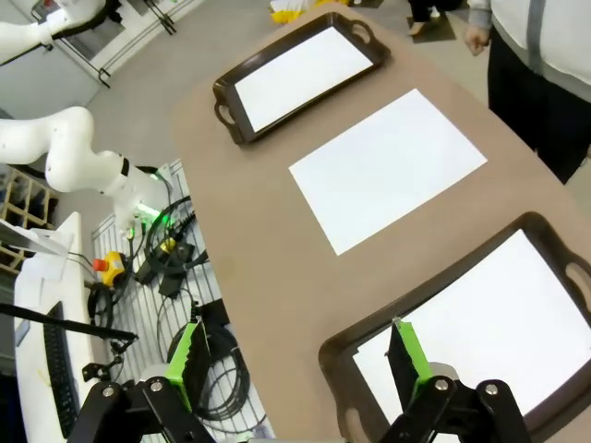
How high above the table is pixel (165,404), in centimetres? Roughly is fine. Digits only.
41

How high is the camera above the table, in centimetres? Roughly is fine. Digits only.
48

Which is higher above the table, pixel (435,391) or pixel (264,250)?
pixel (435,391)

